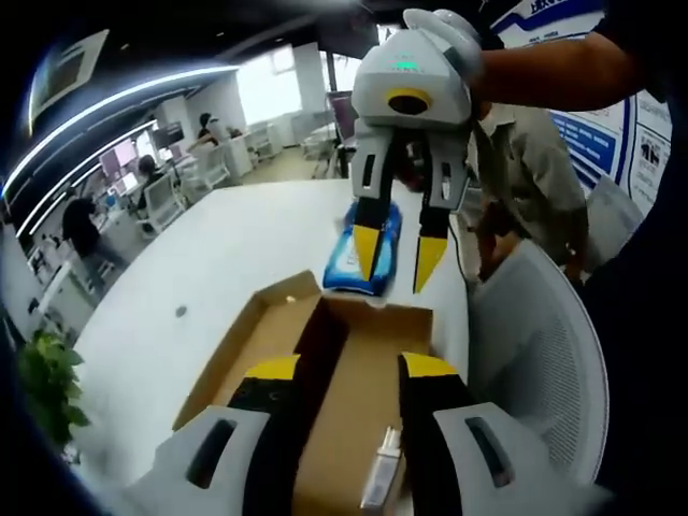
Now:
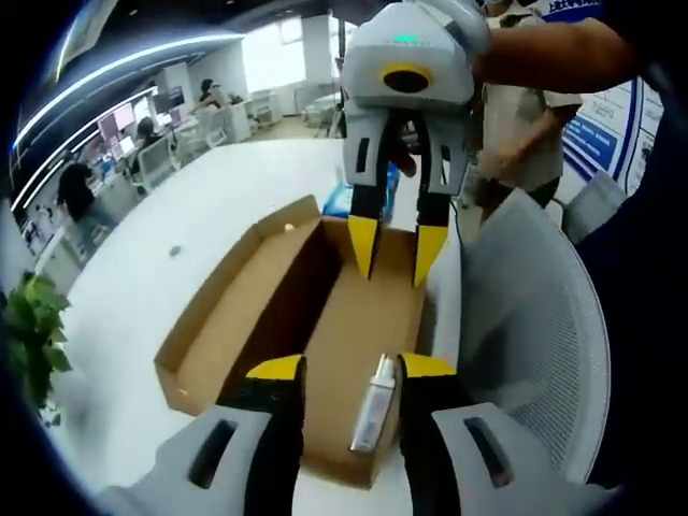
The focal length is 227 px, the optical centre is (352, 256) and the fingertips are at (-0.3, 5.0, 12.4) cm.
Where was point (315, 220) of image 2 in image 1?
[316, 297]
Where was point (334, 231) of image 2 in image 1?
[337, 305]
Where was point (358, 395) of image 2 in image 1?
[366, 460]
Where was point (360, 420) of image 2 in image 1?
[368, 484]
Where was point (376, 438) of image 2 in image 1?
[384, 496]
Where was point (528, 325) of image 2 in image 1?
[532, 365]
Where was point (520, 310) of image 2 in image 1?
[525, 351]
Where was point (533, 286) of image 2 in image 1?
[536, 326]
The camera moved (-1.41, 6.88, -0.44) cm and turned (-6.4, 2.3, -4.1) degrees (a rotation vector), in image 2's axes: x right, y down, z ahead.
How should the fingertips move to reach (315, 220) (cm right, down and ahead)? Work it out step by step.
Match in image 1: (316, 297)
Lens distortion: small
With the camera's turn undone = (316, 297) rotated by (6.4, -2.3, 4.1) degrees = (305, 268)
Shift in y = 268 - 220 = 48 px
Pixels from centre = 268 - 256 = 12 px
Depth = (focal length × move down - pixels from centre × move ahead) / shift = (227 × 6.88 - 12 × (-0.44)) / 48 = (1561.76 - (-5.28)) / 48 = 1567.04 / 48 = 32.6 cm
Right of the camera = (x - centre x) × depth / focal length = (315 - 352) × 32.6 / 227 = -5.3 cm
Down from the camera = (y - centre y) × depth / focal length = (220 - 256) × 32.6 / 227 = -5.2 cm
From the fingertips = (right, down, depth) - fingertips = (-5.3, -5.2, 32.6) - (-0.3, 5.0, 12.4) = (-5.0, -10.2, 20.2) cm
Would closing now pinch that exact spot? no
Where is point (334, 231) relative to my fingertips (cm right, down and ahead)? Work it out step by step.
Match in image 1: (337, 305)
Lens distortion: small
With the camera's turn undone = (337, 305) rotated by (6.4, -2.3, 4.1) degrees = (326, 278)
Shift in y = 278 - 231 = 47 px
Pixels from centre = 278 - 256 = 22 px
Depth = (focal length × move down - pixels from centre × move ahead) / shift = (227 × 6.88 - 22 × (-0.44)) / 47 = (1561.76 - (-9.68)) / 47 = 1571.44 / 47 = 33.4 cm
Right of the camera = (x - centre x) × depth / focal length = (334 - 352) × 33.4 / 227 = -2.6 cm
Down from the camera = (y - centre y) × depth / focal length = (231 - 256) × 33.4 / 227 = -3.7 cm
From the fingertips = (right, down, depth) - fingertips = (-2.6, -3.7, 33.4) - (-0.3, 5.0, 12.4) = (-2.3, -8.7, 21.0) cm
Would closing now pinch that exact spot? no
